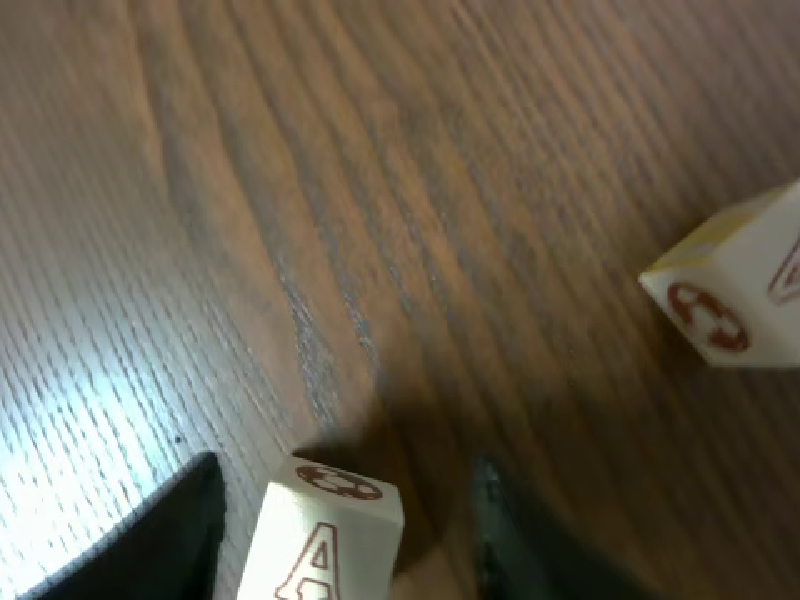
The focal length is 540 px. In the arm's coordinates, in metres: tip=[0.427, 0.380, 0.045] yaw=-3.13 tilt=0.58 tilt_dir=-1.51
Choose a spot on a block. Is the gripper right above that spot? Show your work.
Block: pixel (760, 285)
Spot straight below the gripper: (340, 457)
Error right in the picture ~ 0.091 m
Error up in the picture ~ 0.041 m
Picture right, in the arm's axes = (cos(yaw), sin(yaw)) = (cos(-3.13), sin(-3.13)) = (-1.000, -0.012)
Picture up, in the arm's axes = (-sin(yaw), cos(yaw)) = (0.012, -1.000)
Move = error right * picture right + error up * picture up = 0.091 * (-1.000, -0.012) + 0.041 * (0.012, -1.000) = (-0.091, -0.042) m
New position = tip + move = (0.427, 0.380) + (-0.091, -0.042) = (0.336, 0.338) m
Length of the move = sqrt((-0.091)**2 + (-0.042)**2) = 0.100 m
Lined up (within 0.02 m)? 0.100 >= 0.02, so no
